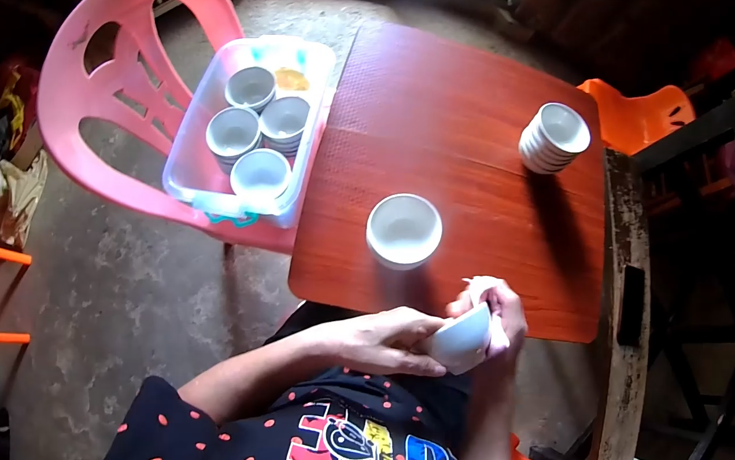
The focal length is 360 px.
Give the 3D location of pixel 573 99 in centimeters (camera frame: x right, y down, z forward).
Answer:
(44.6, -30.2, 65.5)

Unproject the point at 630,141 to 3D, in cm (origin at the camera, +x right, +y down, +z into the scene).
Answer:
(95.7, -35.6, 102.6)

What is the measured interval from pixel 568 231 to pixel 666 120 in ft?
2.908

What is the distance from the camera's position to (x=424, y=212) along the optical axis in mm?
522

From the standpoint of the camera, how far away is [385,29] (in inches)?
26.24

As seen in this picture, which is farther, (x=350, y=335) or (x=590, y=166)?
(x=590, y=166)

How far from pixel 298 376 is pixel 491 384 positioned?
210 mm

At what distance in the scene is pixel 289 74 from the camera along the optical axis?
0.666m

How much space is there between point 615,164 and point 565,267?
0.345 meters

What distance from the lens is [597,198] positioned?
63.6cm

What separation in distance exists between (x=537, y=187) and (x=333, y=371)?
1.638ft

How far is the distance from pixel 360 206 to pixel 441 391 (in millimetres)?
361

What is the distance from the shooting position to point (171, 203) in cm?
58.6

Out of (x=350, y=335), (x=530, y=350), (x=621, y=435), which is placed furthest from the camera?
(x=530, y=350)

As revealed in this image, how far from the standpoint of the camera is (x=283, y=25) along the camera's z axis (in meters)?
1.294

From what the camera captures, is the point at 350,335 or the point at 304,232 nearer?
the point at 350,335

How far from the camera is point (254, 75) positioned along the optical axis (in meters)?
0.637

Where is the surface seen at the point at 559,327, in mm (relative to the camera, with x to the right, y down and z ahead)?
(351, 176, 568)

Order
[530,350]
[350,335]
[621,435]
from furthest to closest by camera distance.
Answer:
[530,350], [621,435], [350,335]

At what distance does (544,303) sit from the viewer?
575mm

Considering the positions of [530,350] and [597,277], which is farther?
[530,350]

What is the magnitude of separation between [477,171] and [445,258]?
17.3 cm

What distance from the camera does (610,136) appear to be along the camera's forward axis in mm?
1023
